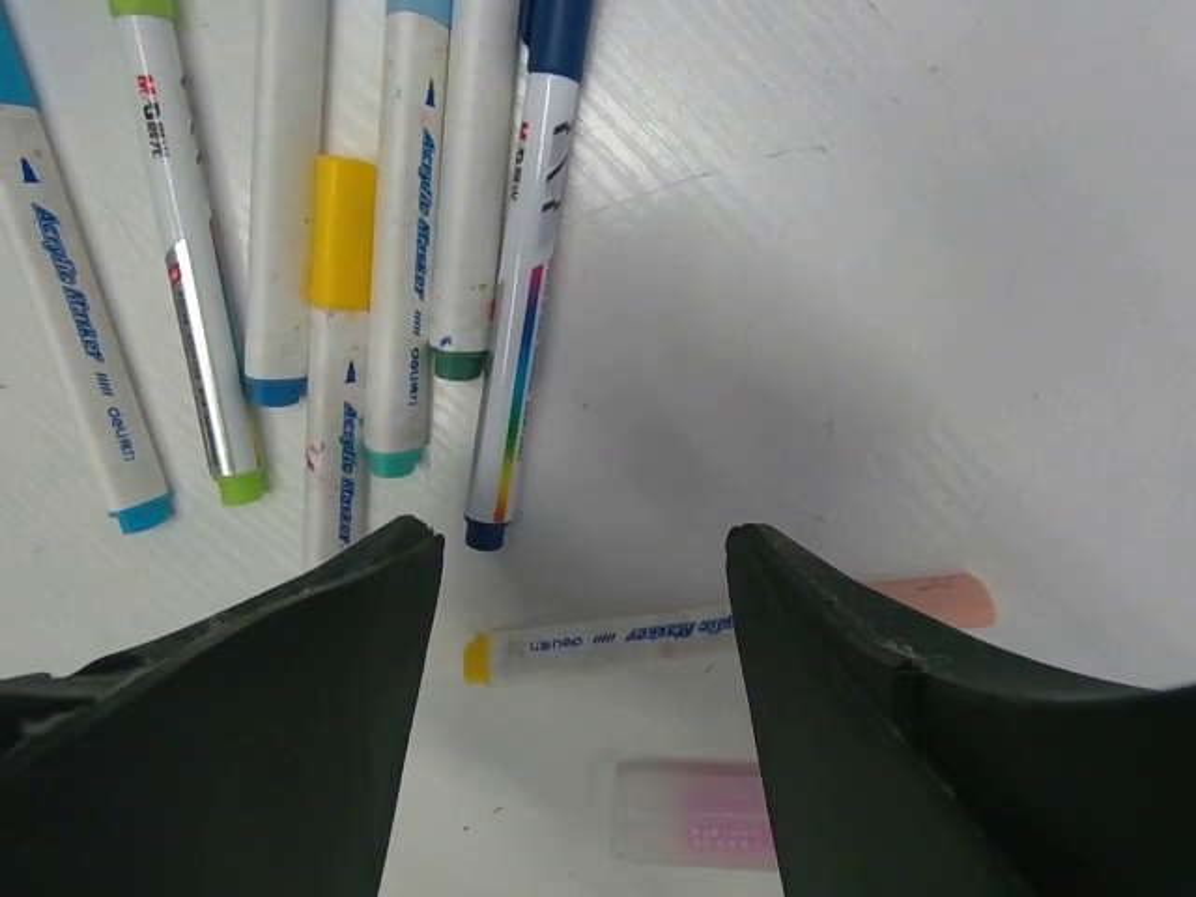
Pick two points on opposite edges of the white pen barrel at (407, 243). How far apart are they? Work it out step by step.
Real size ≈ 1.2 cm
Edges: (374, 242), (431, 245)
Size in the image = √((431 − 374)² + (245 − 242)²) = 57 px
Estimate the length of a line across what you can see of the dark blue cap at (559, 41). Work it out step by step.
Real size ≈ 1.1 cm
Edges: (527, 41), (587, 41)
Size in the image = 587 − 527 = 60 px
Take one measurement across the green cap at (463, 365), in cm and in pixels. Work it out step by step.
Real size ≈ 1.0 cm
Edges: (433, 364), (482, 366)
Size in the image = √((482 − 433)² + (366 − 364)²) = 49 px
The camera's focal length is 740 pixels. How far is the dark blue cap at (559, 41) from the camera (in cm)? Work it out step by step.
Depth = focal length × real size / size in the image = 740 × 1.1 / 60 = 13.6 cm
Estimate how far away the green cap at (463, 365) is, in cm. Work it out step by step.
Depth = focal length × real size / size in the image = 740 × 1.0 / 49 = 15.1 cm
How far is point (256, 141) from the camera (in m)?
0.145
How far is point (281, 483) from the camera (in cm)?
17.0
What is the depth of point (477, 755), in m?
0.188
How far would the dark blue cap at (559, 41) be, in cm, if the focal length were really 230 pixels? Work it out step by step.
Depth = focal length × real size / size in the image = 230 × 1.1 / 60 = 4.2 cm
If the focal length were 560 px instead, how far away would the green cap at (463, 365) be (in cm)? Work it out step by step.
Depth = focal length × real size / size in the image = 560 × 1.0 / 49 = 11.4 cm
